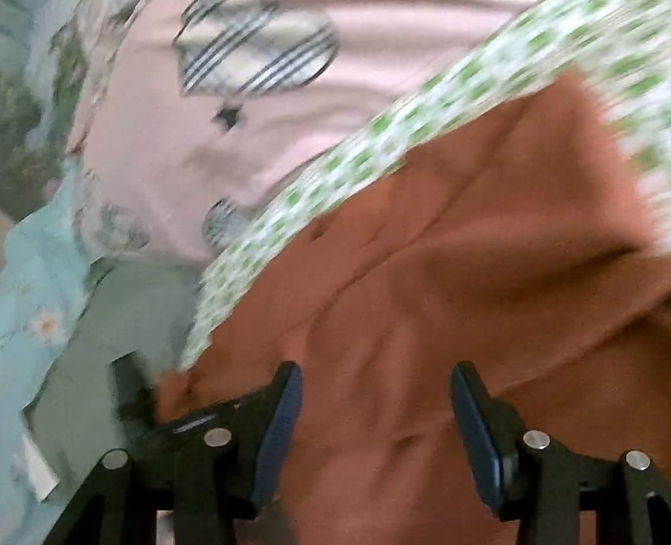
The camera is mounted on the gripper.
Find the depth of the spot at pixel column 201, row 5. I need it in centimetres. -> 34.1
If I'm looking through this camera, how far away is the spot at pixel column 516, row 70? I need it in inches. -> 10.8
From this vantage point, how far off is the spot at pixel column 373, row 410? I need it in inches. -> 9.7
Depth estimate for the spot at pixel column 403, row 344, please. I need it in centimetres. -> 24.9
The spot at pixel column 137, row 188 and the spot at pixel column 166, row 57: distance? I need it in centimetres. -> 26.0
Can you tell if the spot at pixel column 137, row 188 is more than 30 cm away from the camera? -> yes
